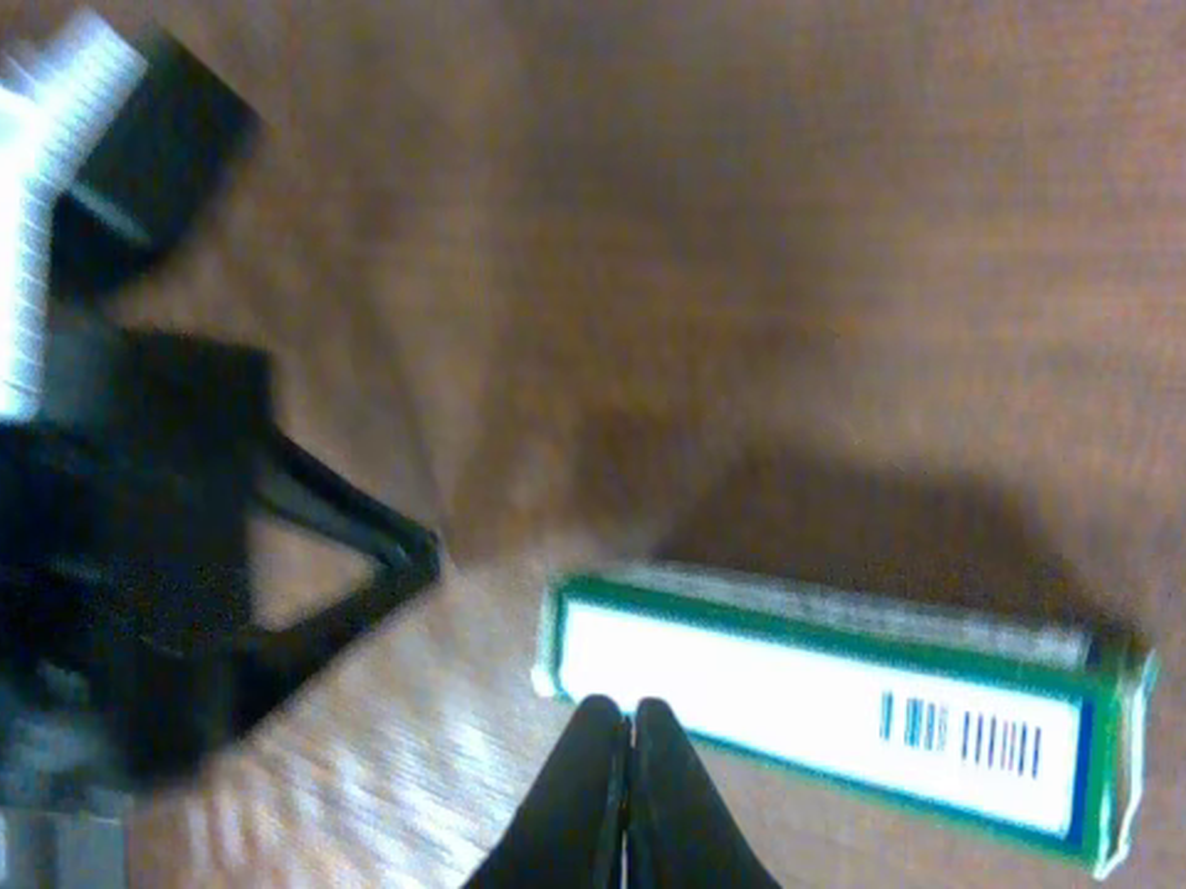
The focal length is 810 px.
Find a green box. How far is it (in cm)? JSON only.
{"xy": [959, 712], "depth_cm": 11.6}
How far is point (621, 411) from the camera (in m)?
0.177
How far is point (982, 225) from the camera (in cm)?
13.4
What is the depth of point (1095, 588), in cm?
12.9
